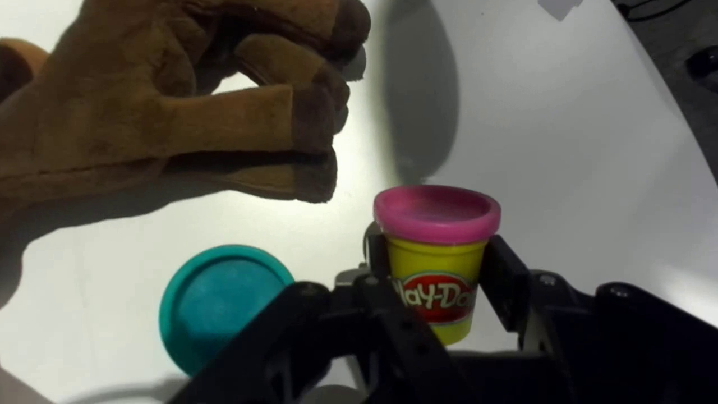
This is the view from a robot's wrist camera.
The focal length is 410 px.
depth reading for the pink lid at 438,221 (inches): 6.0
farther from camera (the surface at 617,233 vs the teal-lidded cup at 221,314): surface at 617,233
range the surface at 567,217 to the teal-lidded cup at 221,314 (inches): 7.2
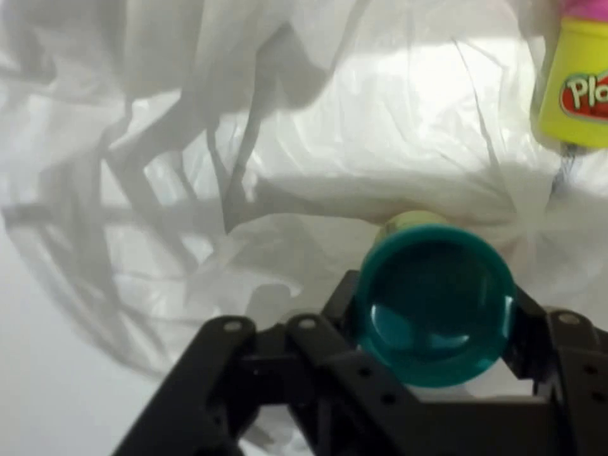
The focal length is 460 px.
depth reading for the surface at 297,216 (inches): 10.4
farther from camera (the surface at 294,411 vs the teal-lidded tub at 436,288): teal-lidded tub at 436,288
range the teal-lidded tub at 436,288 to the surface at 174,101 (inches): 7.1
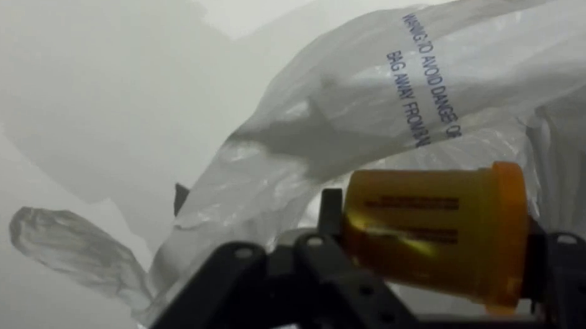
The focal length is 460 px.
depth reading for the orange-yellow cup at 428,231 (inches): 5.4
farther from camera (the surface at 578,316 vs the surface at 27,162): surface at 27,162
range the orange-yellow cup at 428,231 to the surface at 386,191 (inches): 0.7
